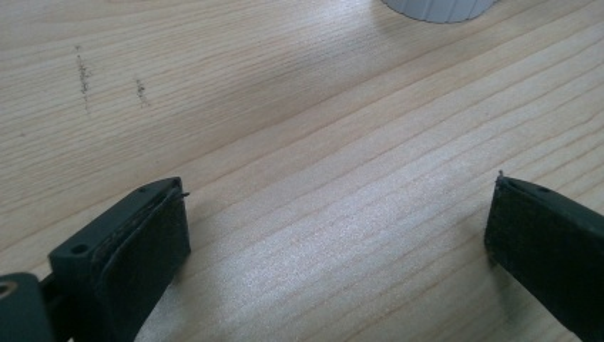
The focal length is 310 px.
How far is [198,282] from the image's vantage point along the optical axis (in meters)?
0.091

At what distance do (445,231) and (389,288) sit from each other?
26 mm

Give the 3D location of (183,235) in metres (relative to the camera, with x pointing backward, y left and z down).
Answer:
(-0.085, 0.032, 0.018)

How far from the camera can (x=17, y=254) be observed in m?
0.095

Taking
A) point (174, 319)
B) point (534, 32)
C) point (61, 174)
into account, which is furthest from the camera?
point (534, 32)

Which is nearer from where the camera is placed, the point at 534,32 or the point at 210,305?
the point at 210,305

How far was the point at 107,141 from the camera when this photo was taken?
11.3 cm

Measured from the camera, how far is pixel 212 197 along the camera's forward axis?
103 mm

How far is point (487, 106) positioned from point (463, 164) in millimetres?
30

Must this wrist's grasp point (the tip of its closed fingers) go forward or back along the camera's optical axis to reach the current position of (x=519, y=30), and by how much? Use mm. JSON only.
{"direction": "forward", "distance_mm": 24}

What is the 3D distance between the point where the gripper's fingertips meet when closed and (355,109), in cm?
3.3

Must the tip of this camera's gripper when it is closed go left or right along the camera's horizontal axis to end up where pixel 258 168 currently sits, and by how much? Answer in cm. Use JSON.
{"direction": "left", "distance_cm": 2.5}

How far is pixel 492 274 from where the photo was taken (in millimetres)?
91

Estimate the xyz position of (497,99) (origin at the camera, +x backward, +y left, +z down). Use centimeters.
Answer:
(-12.0, -7.7, -2.8)

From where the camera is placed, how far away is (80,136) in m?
0.114

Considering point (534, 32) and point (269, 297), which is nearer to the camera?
point (269, 297)

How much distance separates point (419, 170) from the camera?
10.7 centimetres

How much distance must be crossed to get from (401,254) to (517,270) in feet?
0.097

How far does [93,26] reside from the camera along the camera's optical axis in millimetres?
141

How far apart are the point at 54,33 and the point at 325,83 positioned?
12.6 centimetres

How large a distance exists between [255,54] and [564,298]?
127mm

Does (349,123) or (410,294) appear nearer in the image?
(410,294)

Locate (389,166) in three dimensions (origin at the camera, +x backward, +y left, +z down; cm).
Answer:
(-10.8, -3.1, -0.2)

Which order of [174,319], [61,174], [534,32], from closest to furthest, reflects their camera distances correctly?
[174,319] < [61,174] < [534,32]

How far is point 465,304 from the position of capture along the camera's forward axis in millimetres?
87

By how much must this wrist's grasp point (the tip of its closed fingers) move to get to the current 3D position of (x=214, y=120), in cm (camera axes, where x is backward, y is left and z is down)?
(-0.4, 4.3, -2.6)

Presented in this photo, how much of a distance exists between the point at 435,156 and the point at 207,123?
0.084m
